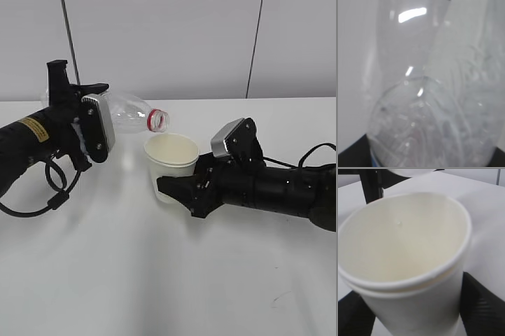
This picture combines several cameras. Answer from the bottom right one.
(1) What is the depth value of pixel [405, 226]? Reply in plain English.
Solution: Pixel [405, 226] sits about 12.5 centimeters away.
(2) Depth reading at pixel [389, 198]? Reply in plain English.
Solution: Estimated at 11.4 centimeters.
(3) What's the depth of pixel [499, 237] in this frame? Reply in plain English.
Solution: I'd say 26.6 centimeters.
(4) Is it pixel [458, 198] or pixel [374, 245] that's farther from the camera? Reply in plain English.
Solution: The more distant is pixel [458, 198].
